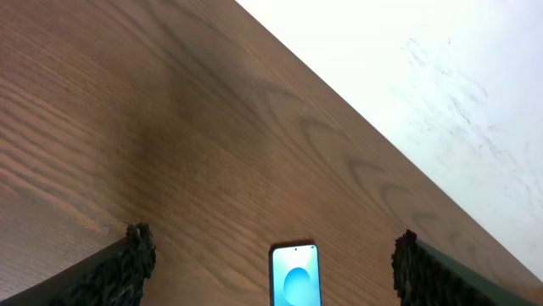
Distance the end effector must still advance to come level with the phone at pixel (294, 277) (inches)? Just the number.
6.9
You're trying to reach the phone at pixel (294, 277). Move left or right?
right
